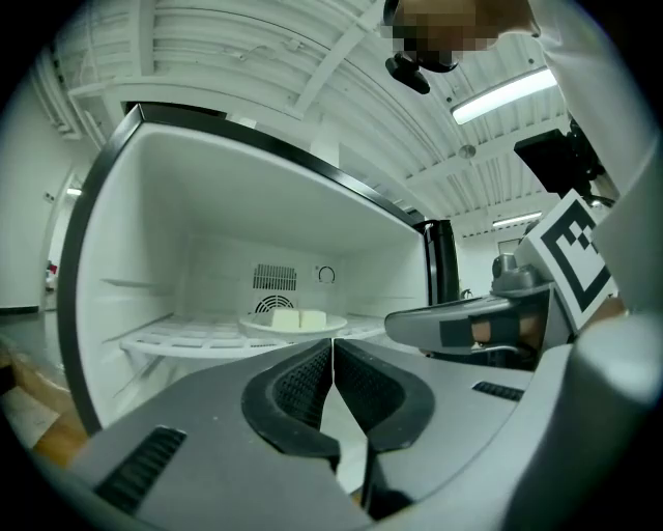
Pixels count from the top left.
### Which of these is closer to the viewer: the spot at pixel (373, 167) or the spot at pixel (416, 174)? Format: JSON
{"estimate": "spot at pixel (373, 167)"}

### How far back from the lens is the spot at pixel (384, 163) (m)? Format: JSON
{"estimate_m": 2.43}

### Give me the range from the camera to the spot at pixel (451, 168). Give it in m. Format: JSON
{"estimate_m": 2.16}

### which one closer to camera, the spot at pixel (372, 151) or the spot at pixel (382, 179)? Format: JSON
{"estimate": "spot at pixel (372, 151)"}

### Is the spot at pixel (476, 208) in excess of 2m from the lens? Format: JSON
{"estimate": true}

